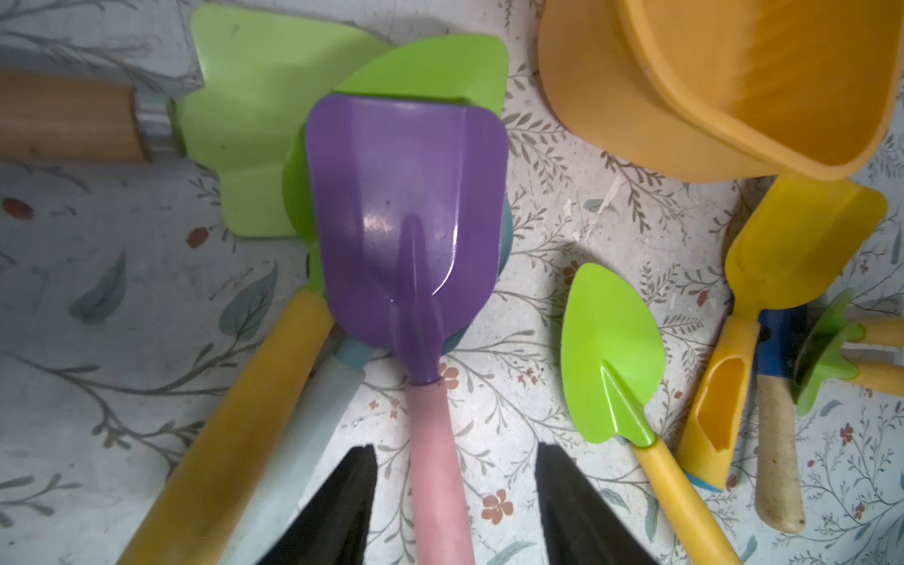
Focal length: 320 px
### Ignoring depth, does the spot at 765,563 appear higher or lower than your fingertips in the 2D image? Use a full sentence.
The spot at 765,563 is lower in the 2D image.

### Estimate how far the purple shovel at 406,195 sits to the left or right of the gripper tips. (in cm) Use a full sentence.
Compared with the fingertips, the purple shovel at 406,195 sits off to the side by 1.4 cm to the left.

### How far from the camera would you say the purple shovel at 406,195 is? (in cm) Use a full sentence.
The range from the camera to the purple shovel at 406,195 is 10.2 cm.

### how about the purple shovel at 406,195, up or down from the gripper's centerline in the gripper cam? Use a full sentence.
Per the wrist feed, pointing the jaws at the purple shovel at 406,195 needs a move up.

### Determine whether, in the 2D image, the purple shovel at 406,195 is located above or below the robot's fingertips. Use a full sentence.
In the 2D image, the purple shovel at 406,195 is above the robot's fingertips.

